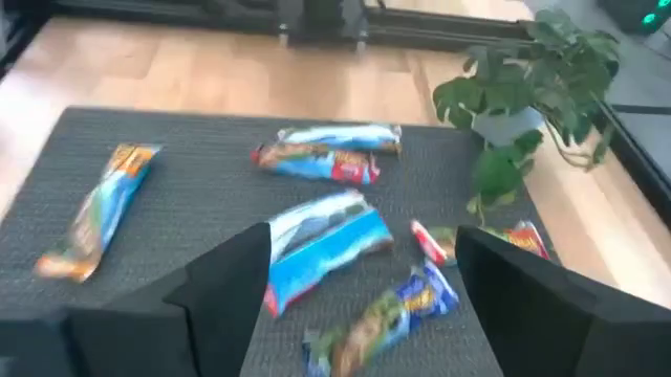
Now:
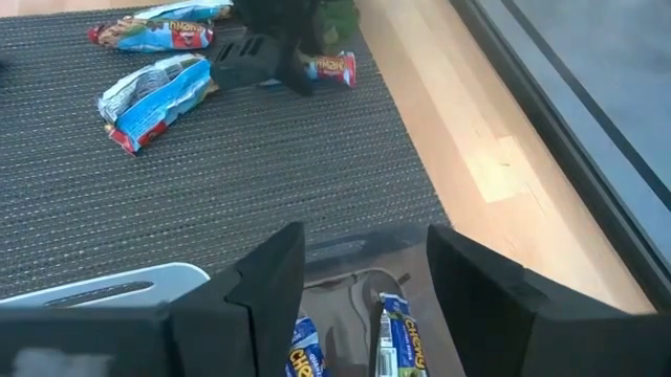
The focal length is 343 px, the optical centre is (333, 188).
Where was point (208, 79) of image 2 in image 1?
[374, 235]
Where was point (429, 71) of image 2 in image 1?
[611, 259]
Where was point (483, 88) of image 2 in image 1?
out of view
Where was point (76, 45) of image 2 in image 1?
[230, 155]
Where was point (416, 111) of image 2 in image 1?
hidden
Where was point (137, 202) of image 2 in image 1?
out of view
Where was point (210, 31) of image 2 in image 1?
[374, 169]
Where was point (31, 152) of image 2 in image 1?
hidden
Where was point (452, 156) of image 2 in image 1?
out of view
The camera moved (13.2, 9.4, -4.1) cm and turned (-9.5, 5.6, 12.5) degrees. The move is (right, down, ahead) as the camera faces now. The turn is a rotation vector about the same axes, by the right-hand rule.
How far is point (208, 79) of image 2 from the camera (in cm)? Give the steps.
Match in image 1: (374, 235)
Lens distortion: small
With the camera's turn undone = (374, 235) rotated by (9.5, -5.6, -12.5) degrees = (343, 172)
Shift in x = 343 − 208 = 135 px
Pixels from centre = 343 − 333 = 10 px
Depth = (focal length × move right − pixels from centre × move ahead) / shift = (343 × 13.2 − 10 × (-4.1)) / 135 = (4527.6 − (-41)) / 135 = 4568.6 / 135 = 33.8 cm
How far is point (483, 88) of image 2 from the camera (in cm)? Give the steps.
Match in image 1: out of view, so can't triangulate
Depth ≈ 40.3 cm
